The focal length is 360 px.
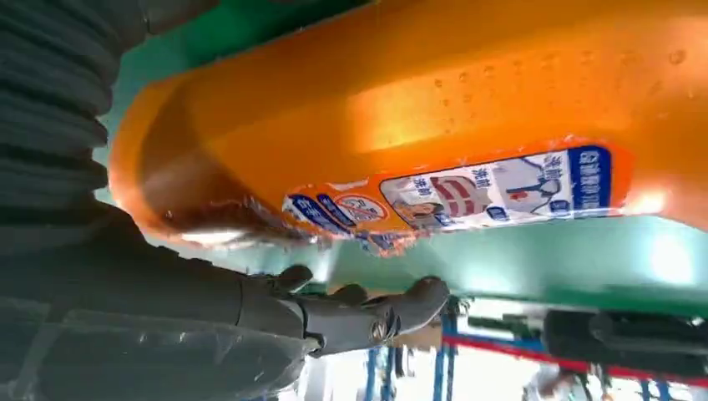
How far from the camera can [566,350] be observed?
30.36 inches

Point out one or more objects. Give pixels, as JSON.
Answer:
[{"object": "bottle", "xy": [417, 109]}]
